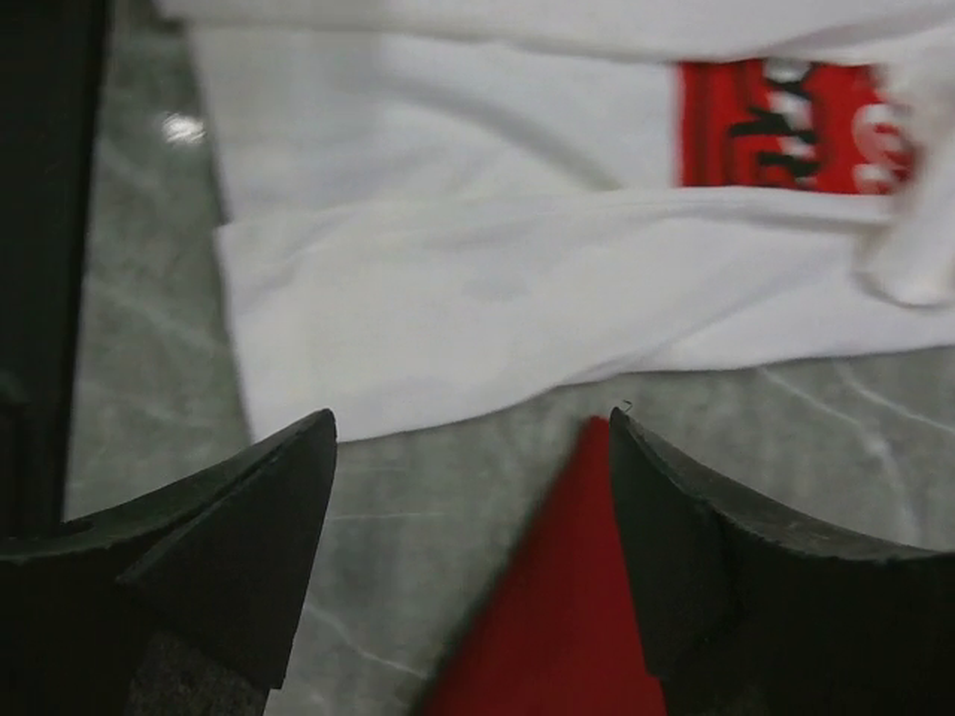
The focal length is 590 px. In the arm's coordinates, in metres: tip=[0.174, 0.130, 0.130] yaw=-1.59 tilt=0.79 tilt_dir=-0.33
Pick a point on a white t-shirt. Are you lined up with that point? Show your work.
White t-shirt: pixel (508, 299)
Spot straight below the gripper: (400, 361)
Offset right in the image ≈ 0.051 m
Offset up in the image ≈ 0.028 m
Image right, in the arm's axes = (cos(yaw), sin(yaw)) = (cos(-1.59), sin(-1.59)) = (-0.019, -1.000)
Image up, in the arm's axes = (-sin(yaw), cos(yaw)) = (1.000, -0.019)
Move = offset right × image right + offset up × image up = 0.051 × (-0.019, -1.000) + 0.028 × (1.000, -0.019) = (0.027, -0.052) m
New position = tip + move = (0.174, 0.130) + (0.027, -0.052) = (0.201, 0.078) m
Length of the move = √(0.027² + (-0.052)²) = 0.059 m
Lined up (within 0.02 m)? 0.059 ≥ 0.02, so no
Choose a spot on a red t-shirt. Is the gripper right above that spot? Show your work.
Red t-shirt: pixel (567, 627)
Spot straight below the gripper: (400, 361)
Offset right in the image ≈ 0.076 m
Offset up in the image ≈ -0.134 m
Image right, in the arm's axes = (cos(yaw), sin(yaw)) = (cos(-1.59), sin(-1.59)) = (-0.019, -1.000)
Image up, in the arm's axes = (-sin(yaw), cos(yaw)) = (1.000, -0.019)
Move = offset right × image right + offset up × image up = 0.076 × (-0.019, -1.000) + (-0.134) × (1.000, -0.019) = (-0.135, -0.073) m
New position = tip + move = (0.174, 0.130) + (-0.135, -0.073) = (0.039, 0.057) m
Length of the move = √((-0.135)² + (-0.073)²) = 0.153 m
Lined up (within 0.02 m)? 0.153 ≥ 0.02, so no
